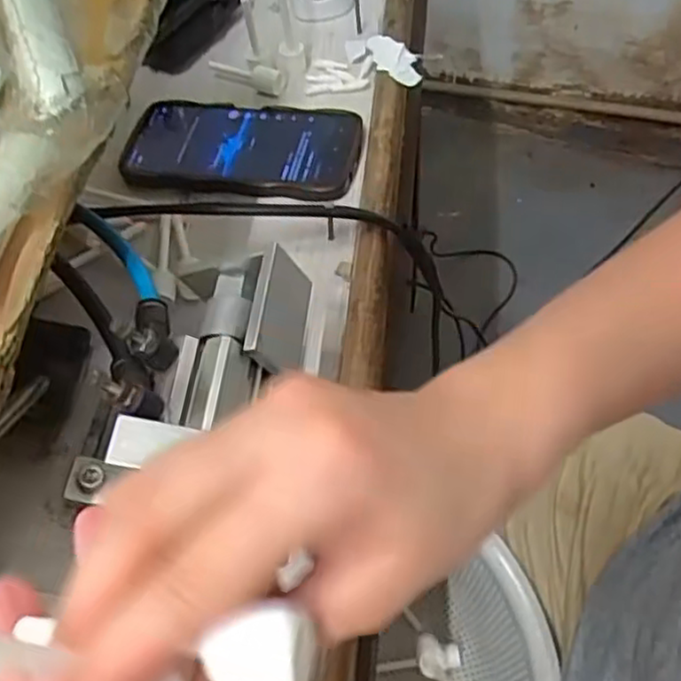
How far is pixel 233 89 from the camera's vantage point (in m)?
0.559

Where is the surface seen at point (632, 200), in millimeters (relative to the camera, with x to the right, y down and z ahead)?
(614, -293, 1480)

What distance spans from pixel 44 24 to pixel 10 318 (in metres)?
0.157

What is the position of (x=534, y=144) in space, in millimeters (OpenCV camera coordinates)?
(445, -451, 1616)

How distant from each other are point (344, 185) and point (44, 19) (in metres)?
0.210

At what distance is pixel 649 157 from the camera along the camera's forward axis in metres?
1.499

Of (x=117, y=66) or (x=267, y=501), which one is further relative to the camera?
(x=117, y=66)

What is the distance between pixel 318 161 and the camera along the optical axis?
48.7cm

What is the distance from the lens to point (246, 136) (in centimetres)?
51.4

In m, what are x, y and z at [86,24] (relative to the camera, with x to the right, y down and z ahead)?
(-0.125, -0.155, 0.346)

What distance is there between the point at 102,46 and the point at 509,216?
1205 millimetres

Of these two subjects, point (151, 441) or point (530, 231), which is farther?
point (530, 231)

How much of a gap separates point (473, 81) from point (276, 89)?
1139 millimetres

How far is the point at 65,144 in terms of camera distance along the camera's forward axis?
0.974 ft

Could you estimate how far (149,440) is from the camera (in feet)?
0.893

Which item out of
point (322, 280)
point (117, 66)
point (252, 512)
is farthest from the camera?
point (322, 280)

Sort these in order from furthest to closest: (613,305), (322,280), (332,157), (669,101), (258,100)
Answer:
(669,101)
(258,100)
(332,157)
(322,280)
(613,305)

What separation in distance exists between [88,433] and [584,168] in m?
1.458

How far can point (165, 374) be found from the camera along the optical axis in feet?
0.997

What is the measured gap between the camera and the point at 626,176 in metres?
1.510

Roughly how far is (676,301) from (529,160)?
1.457 meters

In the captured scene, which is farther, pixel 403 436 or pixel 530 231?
pixel 530 231

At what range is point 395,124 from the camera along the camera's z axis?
1.737 feet
